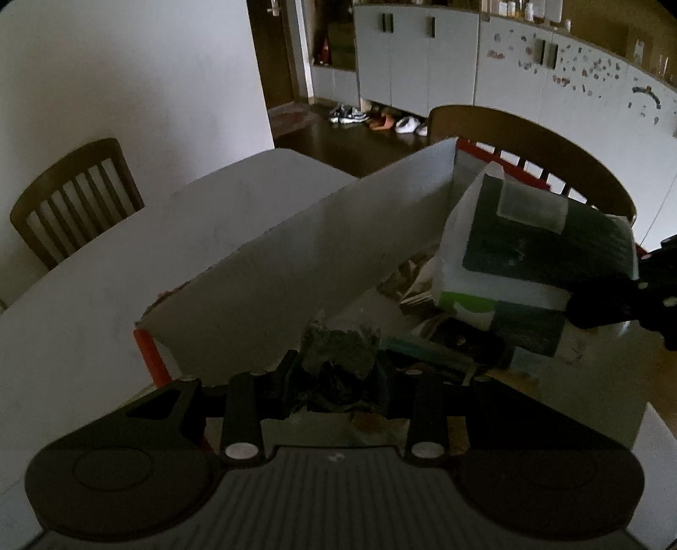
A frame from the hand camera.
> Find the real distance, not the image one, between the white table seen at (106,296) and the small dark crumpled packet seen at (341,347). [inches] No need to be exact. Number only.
13
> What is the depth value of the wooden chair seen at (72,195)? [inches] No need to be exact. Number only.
29
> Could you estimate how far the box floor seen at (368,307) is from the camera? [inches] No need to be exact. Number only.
11
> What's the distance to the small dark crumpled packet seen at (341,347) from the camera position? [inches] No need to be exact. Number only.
5
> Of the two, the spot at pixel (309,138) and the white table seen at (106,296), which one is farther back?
spot at pixel (309,138)
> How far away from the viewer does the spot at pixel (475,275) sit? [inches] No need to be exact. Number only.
5
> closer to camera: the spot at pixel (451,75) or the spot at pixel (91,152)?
spot at pixel (91,152)
